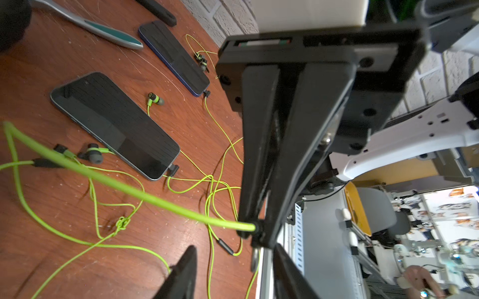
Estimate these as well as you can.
Current distance from fingertips to the black phone at pixel [93, 102]? Use cm. 24.3
